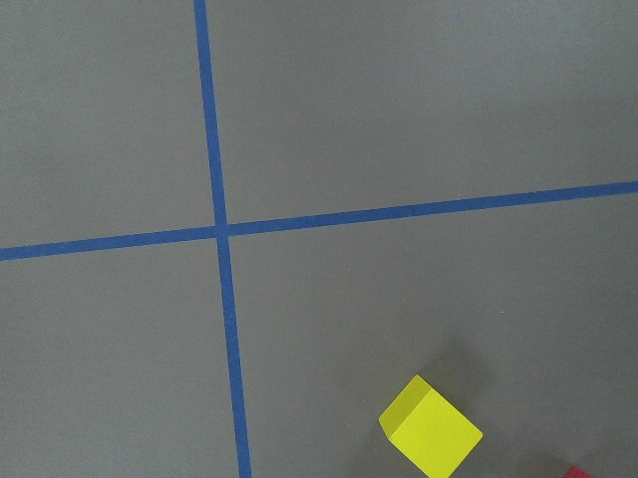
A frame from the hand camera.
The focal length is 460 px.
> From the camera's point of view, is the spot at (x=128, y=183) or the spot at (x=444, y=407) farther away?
spot at (x=128, y=183)
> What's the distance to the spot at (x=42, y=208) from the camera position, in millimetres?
391
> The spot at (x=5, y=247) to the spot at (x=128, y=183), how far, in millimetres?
116
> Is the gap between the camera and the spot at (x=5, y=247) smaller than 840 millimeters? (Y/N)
Y
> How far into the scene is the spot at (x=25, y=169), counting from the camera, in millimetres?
392
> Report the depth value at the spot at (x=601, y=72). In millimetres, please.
406
